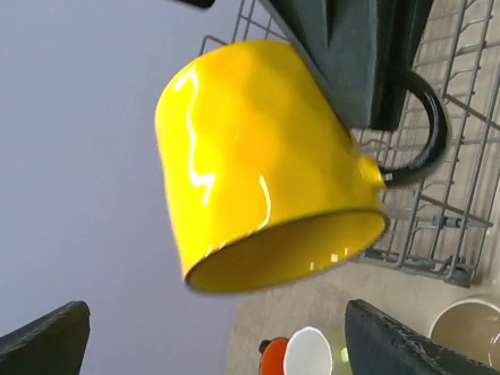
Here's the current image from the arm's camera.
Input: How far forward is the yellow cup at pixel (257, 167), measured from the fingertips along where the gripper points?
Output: 1.6 in
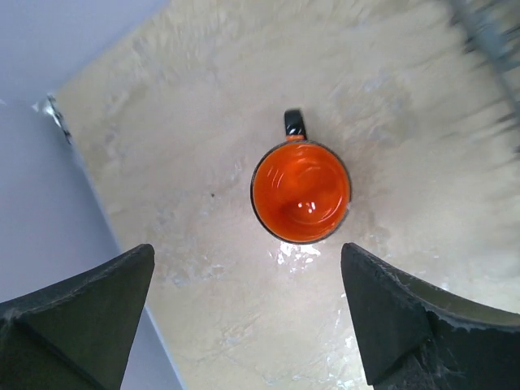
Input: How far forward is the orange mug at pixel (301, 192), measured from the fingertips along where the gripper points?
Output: 6.0 in
